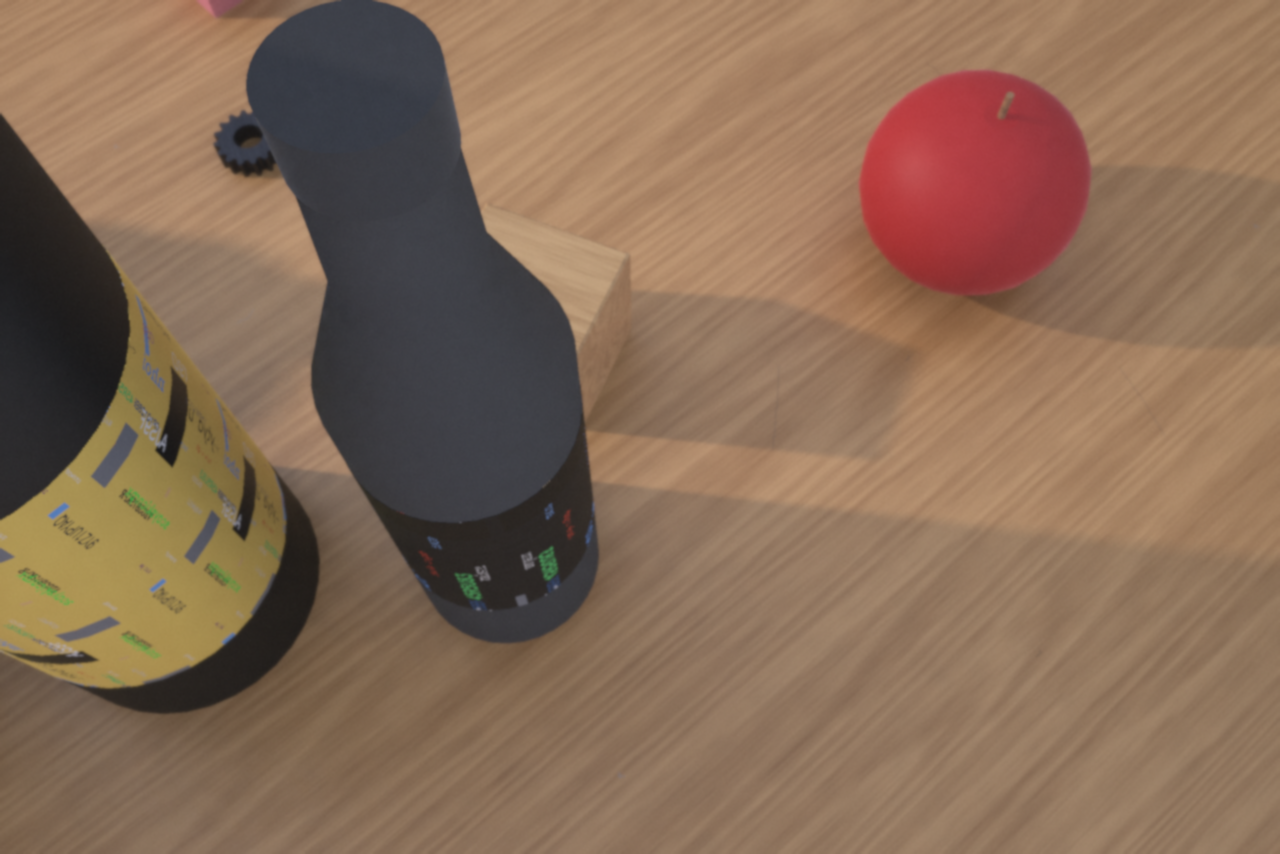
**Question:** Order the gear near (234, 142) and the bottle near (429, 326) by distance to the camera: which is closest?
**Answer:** The bottle.

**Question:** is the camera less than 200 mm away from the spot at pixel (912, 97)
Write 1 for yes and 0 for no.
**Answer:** 0

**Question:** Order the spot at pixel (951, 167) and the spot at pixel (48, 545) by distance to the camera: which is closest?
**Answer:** The spot at pixel (48, 545).

